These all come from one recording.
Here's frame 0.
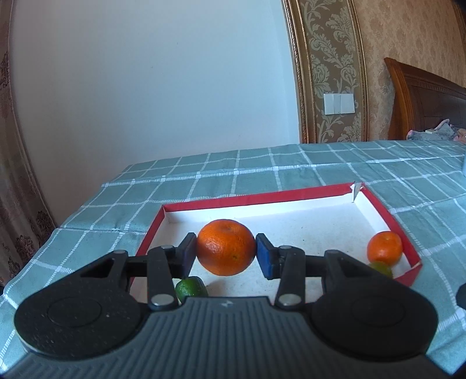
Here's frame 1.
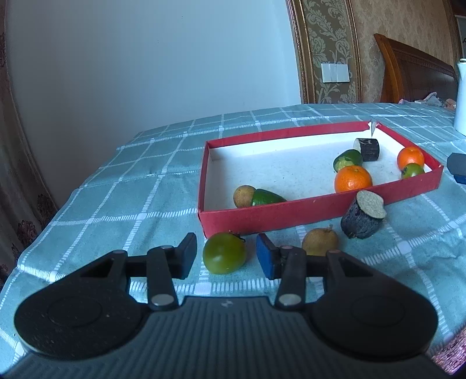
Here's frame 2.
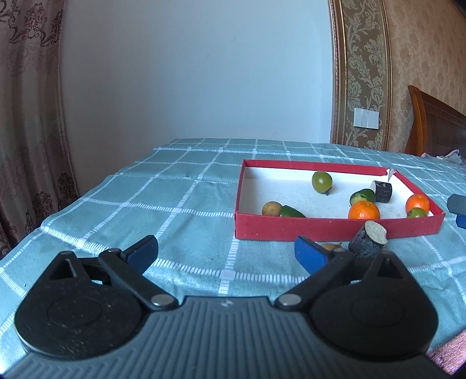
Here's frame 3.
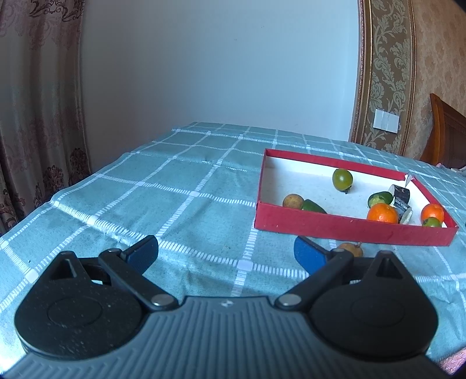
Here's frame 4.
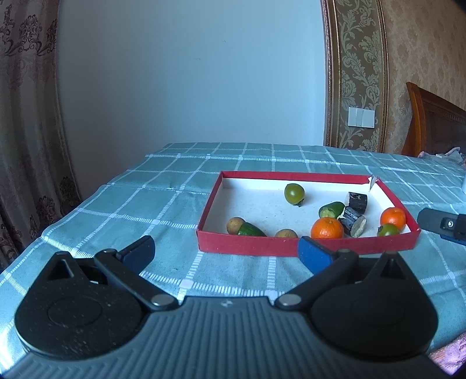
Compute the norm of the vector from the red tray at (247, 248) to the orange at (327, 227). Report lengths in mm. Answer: They're about 99 mm apart.
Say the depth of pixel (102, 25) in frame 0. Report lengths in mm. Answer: 586 mm.
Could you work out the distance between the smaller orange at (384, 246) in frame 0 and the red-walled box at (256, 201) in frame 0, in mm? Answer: I'd say 195 mm.
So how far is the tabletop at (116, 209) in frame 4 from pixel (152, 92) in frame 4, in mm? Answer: About 653 mm.
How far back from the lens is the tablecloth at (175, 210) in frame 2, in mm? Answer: It's about 298 mm away.
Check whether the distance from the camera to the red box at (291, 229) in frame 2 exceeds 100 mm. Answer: yes
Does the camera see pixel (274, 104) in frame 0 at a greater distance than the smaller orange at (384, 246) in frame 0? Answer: yes
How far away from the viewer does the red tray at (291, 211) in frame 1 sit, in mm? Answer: Around 182 mm.
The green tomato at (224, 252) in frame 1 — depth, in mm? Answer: It's about 154 mm away.
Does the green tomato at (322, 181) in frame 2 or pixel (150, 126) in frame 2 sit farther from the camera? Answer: My answer is pixel (150, 126) in frame 2.
